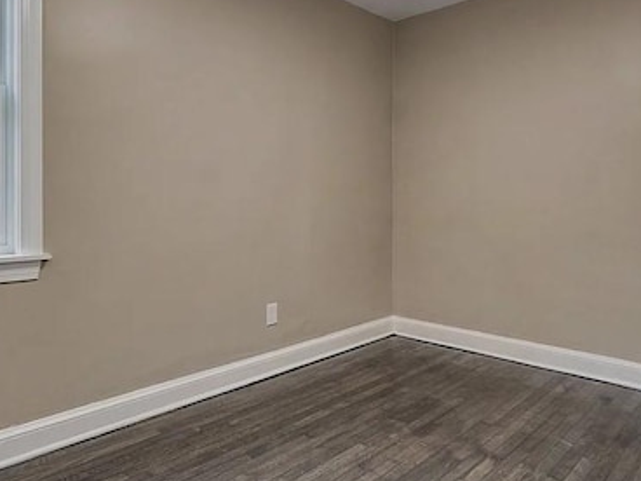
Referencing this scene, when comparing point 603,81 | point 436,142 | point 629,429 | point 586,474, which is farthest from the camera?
point 436,142

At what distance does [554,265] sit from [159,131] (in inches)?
100

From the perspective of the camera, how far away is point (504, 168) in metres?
3.47

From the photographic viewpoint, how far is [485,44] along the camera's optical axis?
3.48m

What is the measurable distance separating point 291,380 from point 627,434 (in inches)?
69.9

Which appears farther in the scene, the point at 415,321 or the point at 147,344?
the point at 415,321

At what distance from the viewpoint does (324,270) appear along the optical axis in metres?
3.60

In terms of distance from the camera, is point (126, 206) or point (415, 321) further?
point (415, 321)

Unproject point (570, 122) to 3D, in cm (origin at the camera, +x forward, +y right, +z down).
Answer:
(316, 158, -75)

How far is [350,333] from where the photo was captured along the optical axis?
12.5ft

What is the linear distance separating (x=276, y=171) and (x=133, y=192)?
37.7 inches

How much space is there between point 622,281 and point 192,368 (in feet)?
8.36

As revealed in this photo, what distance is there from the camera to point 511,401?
2836 mm

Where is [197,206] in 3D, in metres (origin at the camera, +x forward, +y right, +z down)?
(2.82, -0.67, -0.19)

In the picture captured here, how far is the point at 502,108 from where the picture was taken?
3.44 meters

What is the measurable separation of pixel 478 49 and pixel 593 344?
2094 mm

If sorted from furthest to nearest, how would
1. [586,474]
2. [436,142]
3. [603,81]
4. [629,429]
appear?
[436,142]
[603,81]
[629,429]
[586,474]

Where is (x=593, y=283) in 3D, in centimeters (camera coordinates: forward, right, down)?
(315, 169, 26)

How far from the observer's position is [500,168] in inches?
137

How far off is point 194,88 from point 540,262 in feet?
7.97

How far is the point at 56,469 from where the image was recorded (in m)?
2.18

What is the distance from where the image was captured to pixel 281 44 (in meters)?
3.19
